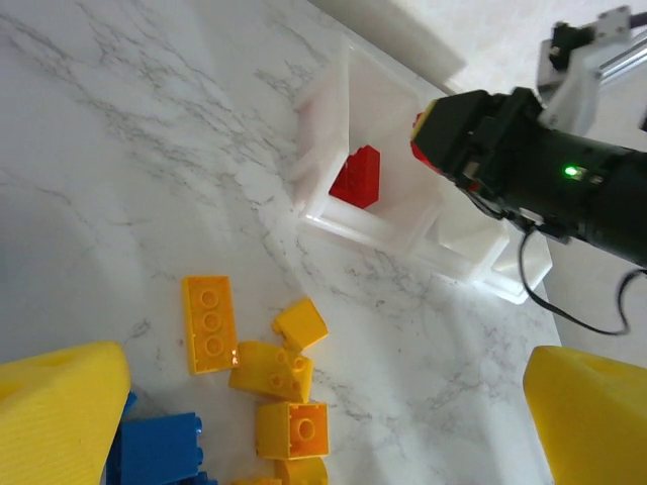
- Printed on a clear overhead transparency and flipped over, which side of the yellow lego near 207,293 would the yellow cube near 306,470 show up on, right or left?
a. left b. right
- a
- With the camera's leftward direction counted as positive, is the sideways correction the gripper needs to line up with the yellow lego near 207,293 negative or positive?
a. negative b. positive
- b
